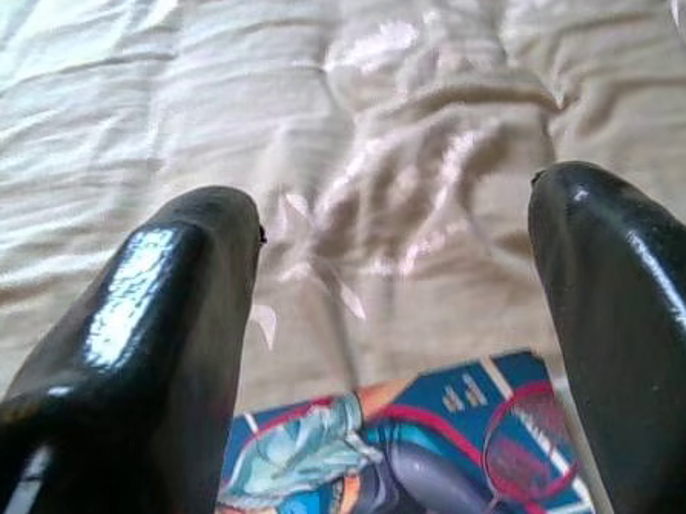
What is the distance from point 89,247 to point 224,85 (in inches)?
6.65

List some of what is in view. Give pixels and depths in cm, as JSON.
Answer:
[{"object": "cover", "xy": [408, 496], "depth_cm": 25.3}]

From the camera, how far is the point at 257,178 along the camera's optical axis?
1.330 feet

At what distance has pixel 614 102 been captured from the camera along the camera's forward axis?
39.0 cm

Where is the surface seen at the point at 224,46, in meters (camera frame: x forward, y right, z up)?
(0.516, -0.098, 0.173)

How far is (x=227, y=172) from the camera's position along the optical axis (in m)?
0.418

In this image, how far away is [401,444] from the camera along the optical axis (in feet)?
0.880

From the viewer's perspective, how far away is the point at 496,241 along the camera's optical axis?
332mm

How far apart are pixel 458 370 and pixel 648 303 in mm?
228

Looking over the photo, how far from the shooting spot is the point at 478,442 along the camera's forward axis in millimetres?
260

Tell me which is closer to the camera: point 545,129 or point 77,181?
point 545,129

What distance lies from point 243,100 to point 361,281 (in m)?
0.203

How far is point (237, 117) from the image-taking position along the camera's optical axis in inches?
17.98

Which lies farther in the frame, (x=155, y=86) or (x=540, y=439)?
(x=155, y=86)

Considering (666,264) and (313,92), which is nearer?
(666,264)

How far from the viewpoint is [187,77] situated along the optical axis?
0.500 m

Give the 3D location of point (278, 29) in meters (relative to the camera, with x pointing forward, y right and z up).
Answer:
(0.517, -0.054, 0.188)

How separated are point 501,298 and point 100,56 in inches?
16.36
